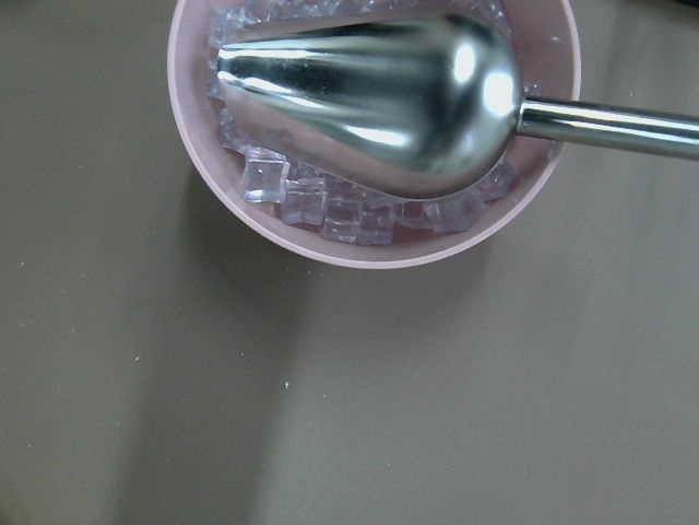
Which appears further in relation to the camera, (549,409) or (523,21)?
(549,409)

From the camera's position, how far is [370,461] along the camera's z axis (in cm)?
33.0

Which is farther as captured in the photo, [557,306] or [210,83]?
[557,306]

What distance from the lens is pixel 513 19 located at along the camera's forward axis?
0.28 metres

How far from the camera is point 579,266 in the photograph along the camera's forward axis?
0.34 metres

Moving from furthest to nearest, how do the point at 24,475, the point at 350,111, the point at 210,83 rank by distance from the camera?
1. the point at 24,475
2. the point at 210,83
3. the point at 350,111

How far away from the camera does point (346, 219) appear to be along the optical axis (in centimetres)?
28.7

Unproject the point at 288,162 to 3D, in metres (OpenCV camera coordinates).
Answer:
(-0.033, -0.053, 0.270)

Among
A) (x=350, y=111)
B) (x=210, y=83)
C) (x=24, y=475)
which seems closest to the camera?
(x=350, y=111)

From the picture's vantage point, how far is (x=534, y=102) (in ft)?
0.76

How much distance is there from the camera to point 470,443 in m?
0.33

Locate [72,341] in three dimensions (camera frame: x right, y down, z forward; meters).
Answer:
(-0.181, 0.053, 0.328)

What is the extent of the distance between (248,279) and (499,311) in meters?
0.17

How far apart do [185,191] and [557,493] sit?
317 mm

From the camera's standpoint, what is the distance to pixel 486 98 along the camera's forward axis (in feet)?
0.74

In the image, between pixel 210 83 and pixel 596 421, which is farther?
pixel 596 421

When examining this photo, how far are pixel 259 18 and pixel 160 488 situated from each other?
0.29 meters

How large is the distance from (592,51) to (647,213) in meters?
0.12

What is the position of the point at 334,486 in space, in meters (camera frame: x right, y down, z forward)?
(-0.010, 0.147, 0.329)

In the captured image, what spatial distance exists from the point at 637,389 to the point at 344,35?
0.954ft

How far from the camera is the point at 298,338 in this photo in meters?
0.33

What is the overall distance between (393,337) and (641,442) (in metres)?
0.18

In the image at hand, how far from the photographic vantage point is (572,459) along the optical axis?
334mm
